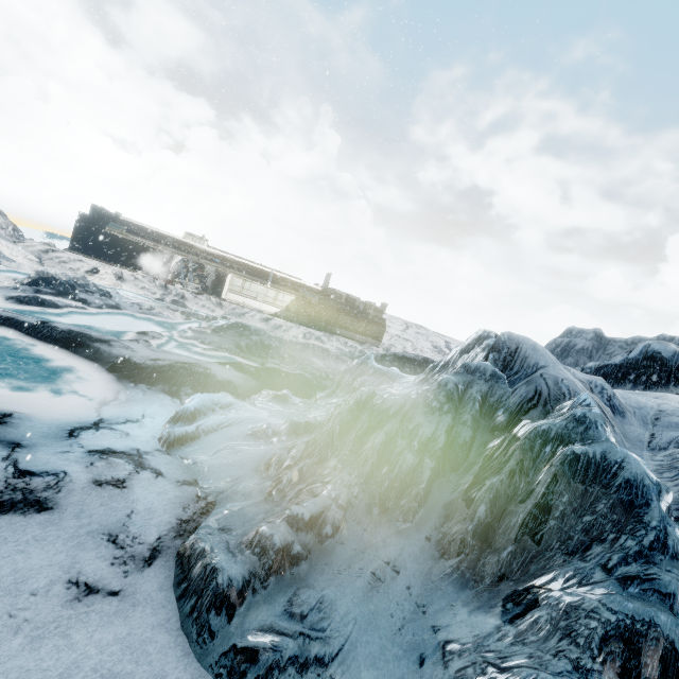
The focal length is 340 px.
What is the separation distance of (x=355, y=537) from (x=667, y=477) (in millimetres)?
5773

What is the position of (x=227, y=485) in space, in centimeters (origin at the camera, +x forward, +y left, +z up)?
(676, 223, -291)

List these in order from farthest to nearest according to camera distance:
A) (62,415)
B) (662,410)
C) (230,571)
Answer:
(662,410) → (62,415) → (230,571)

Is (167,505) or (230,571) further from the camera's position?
(167,505)

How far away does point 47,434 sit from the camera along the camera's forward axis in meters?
7.00

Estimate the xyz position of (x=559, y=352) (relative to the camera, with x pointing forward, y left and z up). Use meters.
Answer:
(37.19, -24.11, -1.45)

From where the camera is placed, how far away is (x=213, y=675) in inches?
153

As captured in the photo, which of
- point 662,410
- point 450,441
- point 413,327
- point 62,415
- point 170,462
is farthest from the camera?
point 413,327

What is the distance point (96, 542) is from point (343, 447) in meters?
3.88

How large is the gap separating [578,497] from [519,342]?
438 cm

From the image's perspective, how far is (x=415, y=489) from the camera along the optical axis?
5094mm

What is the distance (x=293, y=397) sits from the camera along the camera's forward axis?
449 inches

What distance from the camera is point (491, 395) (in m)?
6.38

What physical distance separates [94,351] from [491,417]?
1304cm

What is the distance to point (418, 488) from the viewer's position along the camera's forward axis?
5066 millimetres

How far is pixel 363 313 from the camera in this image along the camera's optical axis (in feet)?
131

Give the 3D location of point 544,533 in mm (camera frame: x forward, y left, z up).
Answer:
(3963, -2396, -2260)

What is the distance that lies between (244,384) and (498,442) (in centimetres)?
1021

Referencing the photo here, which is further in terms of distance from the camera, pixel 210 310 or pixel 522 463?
pixel 210 310

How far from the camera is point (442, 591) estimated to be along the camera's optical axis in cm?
413

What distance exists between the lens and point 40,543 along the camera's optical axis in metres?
4.65

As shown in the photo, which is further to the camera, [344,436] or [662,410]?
[662,410]

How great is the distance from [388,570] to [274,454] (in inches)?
140
